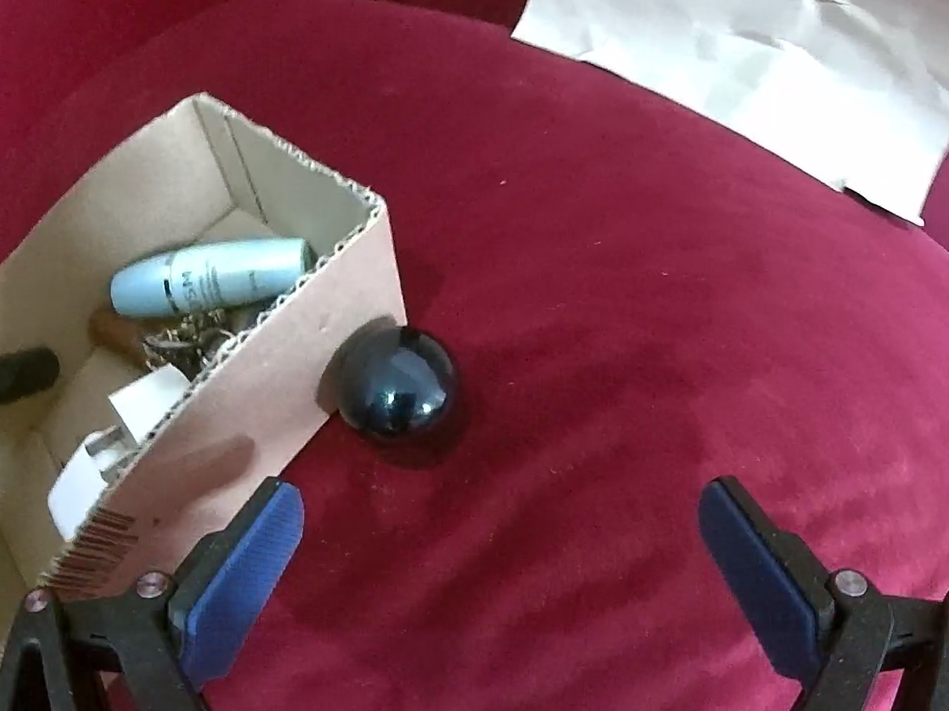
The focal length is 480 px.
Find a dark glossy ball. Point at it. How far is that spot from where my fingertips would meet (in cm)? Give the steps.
Where the fingertips would meet: at (509, 474), depth ≈ 12.9 cm
Dark glossy ball: at (396, 376), depth ≈ 13.0 cm
Forward = object depth - fingertip depth = 13.0 - 12.9 = 0.1 cm
Right of the fingertips ≈ -3.1 cm
Down from the fingertips ≈ -2.7 cm
Straight-line distance = √(forward² + right² + down²) = √(0.1² + (-3.1)² + (-2.7)²) = 4.1 cm
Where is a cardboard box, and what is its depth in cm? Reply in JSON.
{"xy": [196, 177], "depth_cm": 17.0}
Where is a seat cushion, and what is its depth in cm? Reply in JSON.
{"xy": [510, 627], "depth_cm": 13.3}
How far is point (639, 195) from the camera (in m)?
0.219
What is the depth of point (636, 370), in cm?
17.6
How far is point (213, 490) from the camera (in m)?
0.117
